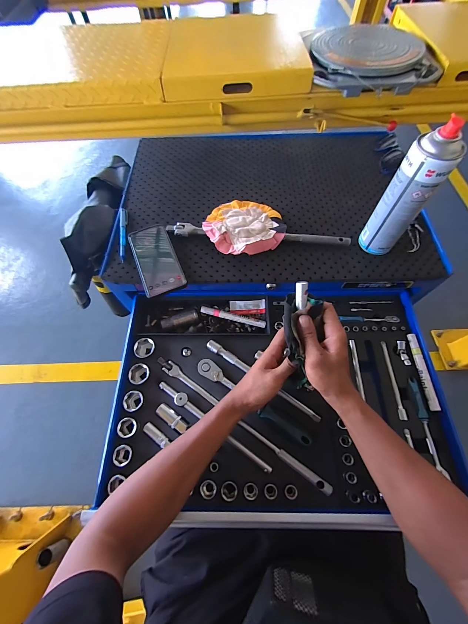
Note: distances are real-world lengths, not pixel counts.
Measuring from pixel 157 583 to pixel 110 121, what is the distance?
116.7 cm

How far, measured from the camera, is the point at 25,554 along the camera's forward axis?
792 mm

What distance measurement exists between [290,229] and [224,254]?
0.152m

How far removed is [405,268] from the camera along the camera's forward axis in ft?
1.563

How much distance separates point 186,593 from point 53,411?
119.7cm

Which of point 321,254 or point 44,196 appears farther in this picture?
point 44,196

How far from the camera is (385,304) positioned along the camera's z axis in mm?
532

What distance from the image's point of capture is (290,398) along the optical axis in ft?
1.523

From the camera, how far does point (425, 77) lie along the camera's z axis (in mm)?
662

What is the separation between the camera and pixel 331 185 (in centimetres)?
56.9

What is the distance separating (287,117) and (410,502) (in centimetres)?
95.0

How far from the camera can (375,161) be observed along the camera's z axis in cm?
60.0

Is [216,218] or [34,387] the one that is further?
[34,387]

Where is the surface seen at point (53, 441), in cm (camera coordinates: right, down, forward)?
(-84.5, 60.7, 117.9)

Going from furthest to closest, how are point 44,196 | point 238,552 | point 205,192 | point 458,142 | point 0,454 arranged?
point 44,196 → point 0,454 → point 205,192 → point 238,552 → point 458,142

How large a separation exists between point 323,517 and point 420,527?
125mm

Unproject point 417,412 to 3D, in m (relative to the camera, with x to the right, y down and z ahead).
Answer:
(0.327, 0.179, 0.450)

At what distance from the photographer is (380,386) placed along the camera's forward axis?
0.471 m

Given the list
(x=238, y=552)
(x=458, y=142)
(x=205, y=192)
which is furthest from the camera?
(x=205, y=192)

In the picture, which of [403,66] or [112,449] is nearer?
[112,449]

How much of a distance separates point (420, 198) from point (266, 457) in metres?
0.467

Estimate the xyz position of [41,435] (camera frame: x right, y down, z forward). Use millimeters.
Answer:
(-908, 584, 1189)

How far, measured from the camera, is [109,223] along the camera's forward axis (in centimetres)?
56.9
